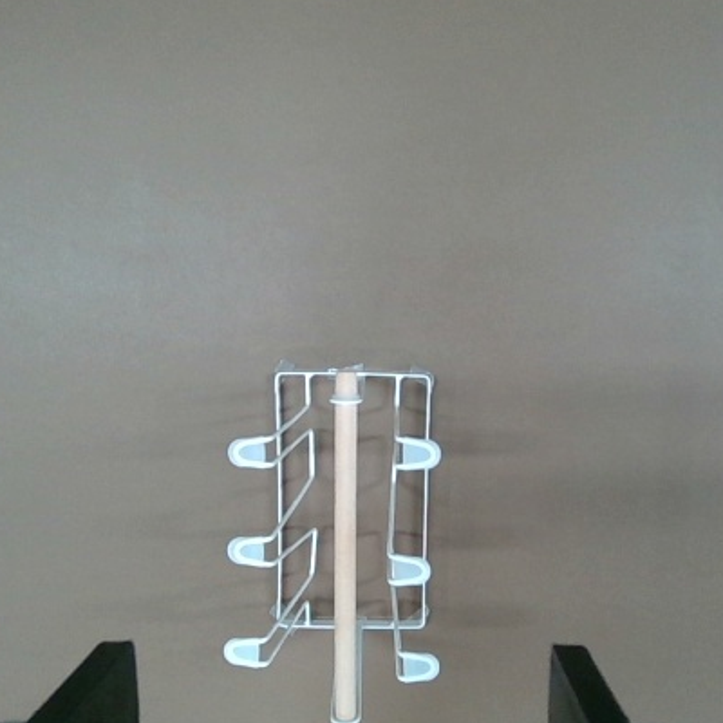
[request] Am I supposed to move up or down in my camera frame to point at the dowel at column 347, row 396?
[reply] Up, toward the dowel at column 347, row 396.
[request] Please estimate how far the dowel at column 347, row 396 lies ahead of the gripper tips along its pointing axis.
[reply] 0.271 m ahead.
